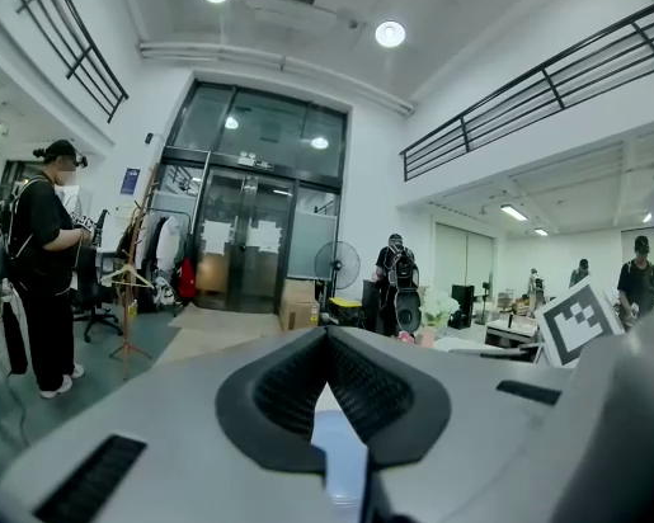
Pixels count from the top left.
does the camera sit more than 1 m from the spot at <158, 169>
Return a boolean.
true
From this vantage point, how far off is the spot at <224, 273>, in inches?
130.4
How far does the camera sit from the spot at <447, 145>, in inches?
113.3
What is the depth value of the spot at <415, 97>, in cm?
342.2
